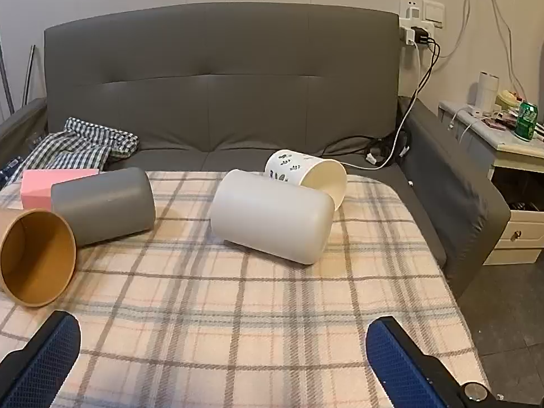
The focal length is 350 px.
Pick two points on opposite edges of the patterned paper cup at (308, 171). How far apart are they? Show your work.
Actual size ~ 9.6 cm
Edge pixels: (271, 154), (345, 188)
Apparent size = sqrt((345 - 271)**2 + (188 - 154)**2) = 81 px
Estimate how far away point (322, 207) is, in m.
0.290
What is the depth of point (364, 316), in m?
0.264
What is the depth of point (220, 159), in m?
0.987
